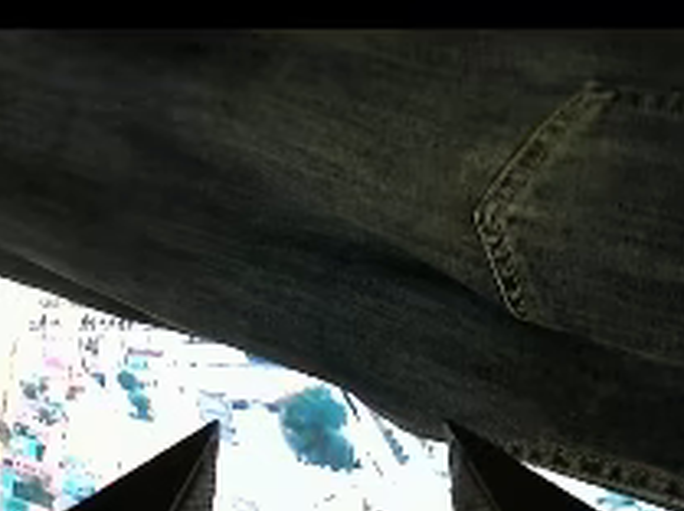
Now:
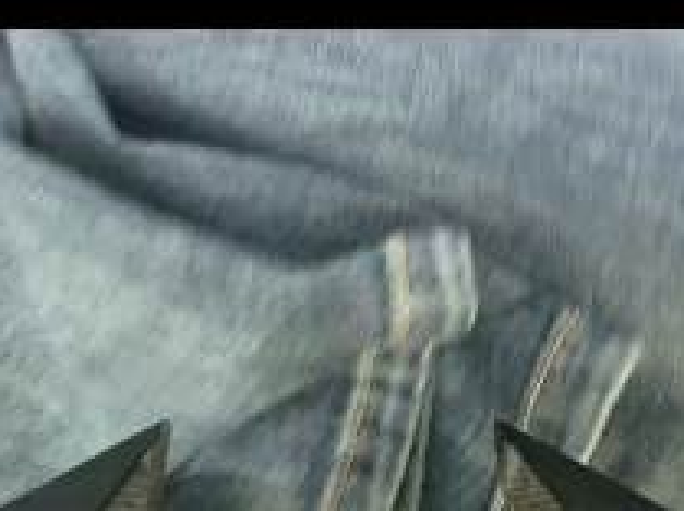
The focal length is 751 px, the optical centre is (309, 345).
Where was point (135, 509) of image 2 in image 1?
on the gripper
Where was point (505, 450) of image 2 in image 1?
on the gripper
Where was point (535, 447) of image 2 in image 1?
on the gripper
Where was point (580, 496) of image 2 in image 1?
on the gripper
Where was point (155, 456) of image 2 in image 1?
on the gripper
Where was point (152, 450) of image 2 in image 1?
on the gripper
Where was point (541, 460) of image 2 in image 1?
on the gripper
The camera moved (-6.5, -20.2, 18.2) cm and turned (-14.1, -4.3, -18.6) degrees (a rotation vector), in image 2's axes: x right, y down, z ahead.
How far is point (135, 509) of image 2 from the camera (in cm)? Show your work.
Match in image 1: it moves with the camera, so can't triangulate
Estimated depth ~ 14.3 cm
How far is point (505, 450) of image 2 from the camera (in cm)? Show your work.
Match in image 1: it moves with the camera, so can't triangulate
Estimated depth ~ 15.7 cm
